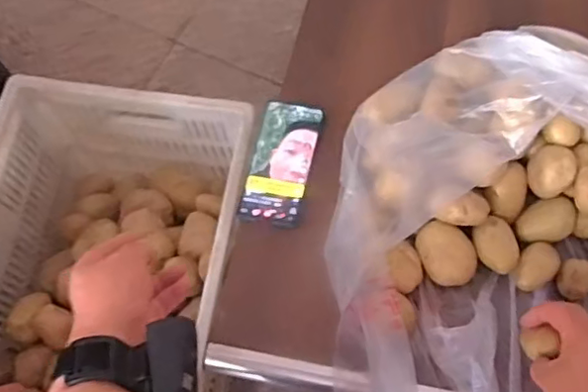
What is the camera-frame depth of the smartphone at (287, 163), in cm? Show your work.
Edge pixels: (296, 103), (265, 222)
Physical size across the view ~ 14.9 cm
Apparent size = sqrt((296 - 265)**2 + (222 - 103)**2) = 123 px
Focal length ~ 590 px
Distance = focal length * physical size / apparent size = 590 * 14.9 / 123 = 71.5 cm
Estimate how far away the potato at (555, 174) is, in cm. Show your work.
Edge pixels: (550, 144), (550, 198)
Physical size across the view ~ 6.1 cm
Apparent size = 198 - 144 = 54 px
Distance = focal length * physical size / apparent size = 590 * 6.1 / 54 = 66.6 cm
